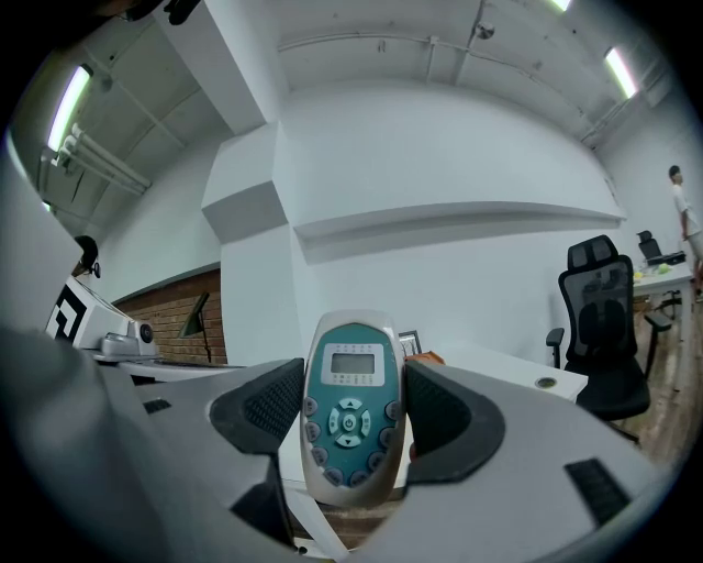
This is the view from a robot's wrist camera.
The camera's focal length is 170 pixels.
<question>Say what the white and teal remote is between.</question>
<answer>the two gripper jaws</answer>
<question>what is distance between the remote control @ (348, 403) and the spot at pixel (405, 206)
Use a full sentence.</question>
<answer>Measured point to point, the remote control @ (348, 403) and the spot at pixel (405, 206) are 80.5 cm apart.</answer>
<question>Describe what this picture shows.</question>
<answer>A gripper holds up a handheld device with buttons and a small screen in a white-walled room with desks, office chairs and a person in the background.</answer>
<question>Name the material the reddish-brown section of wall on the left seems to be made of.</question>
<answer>brick</answer>
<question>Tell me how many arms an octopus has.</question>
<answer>An octopus has eight arms.</answer>
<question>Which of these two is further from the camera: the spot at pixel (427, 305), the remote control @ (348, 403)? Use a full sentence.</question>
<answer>As for the spot at pixel (427, 305) and the remote control @ (348, 403), the farther away is the spot at pixel (427, 305).</answer>
